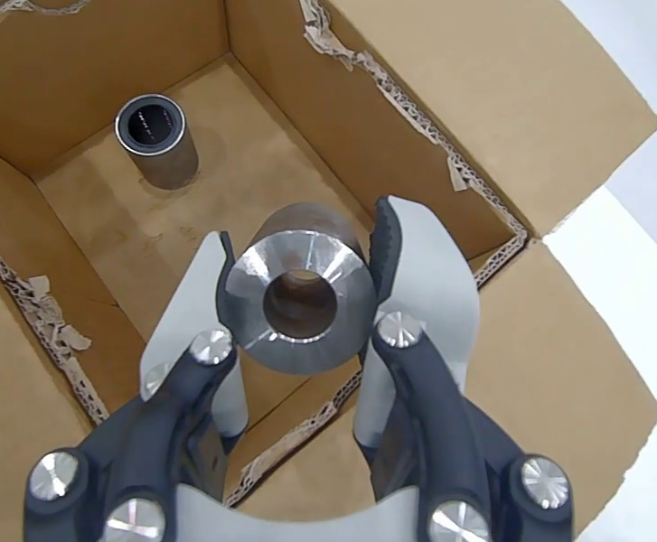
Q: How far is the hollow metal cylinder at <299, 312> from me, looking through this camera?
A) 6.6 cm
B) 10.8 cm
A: B) 10.8 cm
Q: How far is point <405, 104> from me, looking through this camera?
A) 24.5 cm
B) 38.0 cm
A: A) 24.5 cm
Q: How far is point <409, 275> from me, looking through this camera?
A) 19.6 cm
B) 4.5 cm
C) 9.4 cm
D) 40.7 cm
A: C) 9.4 cm
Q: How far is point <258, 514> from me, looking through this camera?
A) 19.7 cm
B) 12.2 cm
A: A) 19.7 cm
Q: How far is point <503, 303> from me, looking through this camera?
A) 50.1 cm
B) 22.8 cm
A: B) 22.8 cm
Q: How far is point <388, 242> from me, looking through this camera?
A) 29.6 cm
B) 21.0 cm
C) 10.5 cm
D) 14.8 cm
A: C) 10.5 cm
